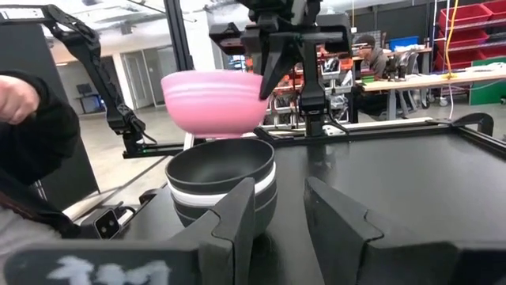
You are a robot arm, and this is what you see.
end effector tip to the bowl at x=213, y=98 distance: 203 mm
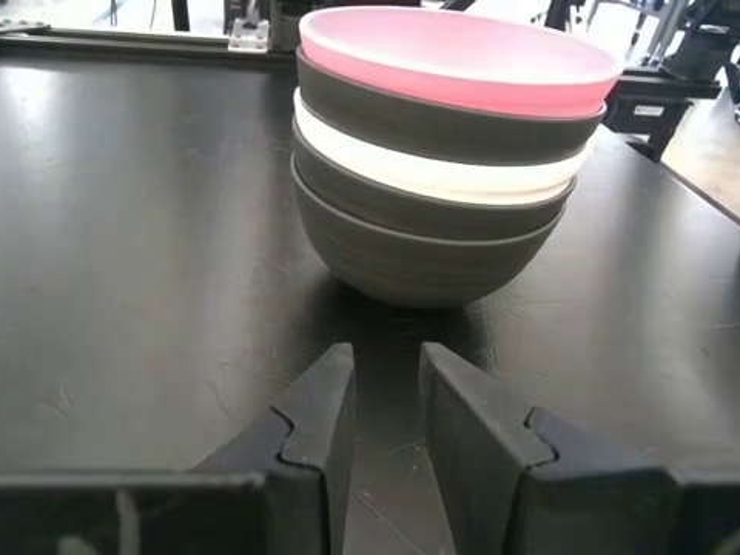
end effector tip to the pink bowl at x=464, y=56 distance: 236 mm
